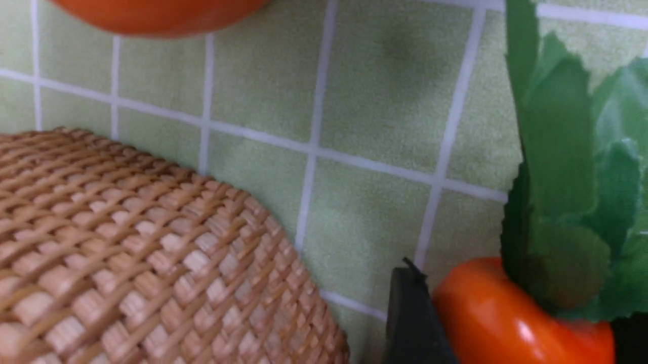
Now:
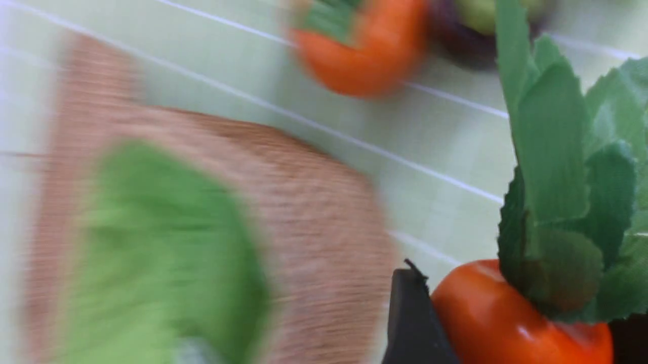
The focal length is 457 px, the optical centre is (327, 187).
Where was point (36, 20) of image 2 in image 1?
out of view
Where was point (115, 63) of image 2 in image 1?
out of view
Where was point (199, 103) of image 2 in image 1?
out of view
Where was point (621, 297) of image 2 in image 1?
on the gripper
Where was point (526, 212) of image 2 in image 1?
on the gripper
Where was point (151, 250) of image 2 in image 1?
out of view
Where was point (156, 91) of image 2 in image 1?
out of view
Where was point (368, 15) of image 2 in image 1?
out of view
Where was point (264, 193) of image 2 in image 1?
out of view
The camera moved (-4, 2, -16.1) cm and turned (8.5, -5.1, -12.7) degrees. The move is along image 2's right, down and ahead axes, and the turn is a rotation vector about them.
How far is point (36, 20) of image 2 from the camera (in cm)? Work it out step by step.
In image 1: out of view, so can't triangulate
Depth: about 47.7 cm
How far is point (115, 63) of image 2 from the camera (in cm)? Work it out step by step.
In image 1: out of view, so can't triangulate
Depth: about 31.7 cm
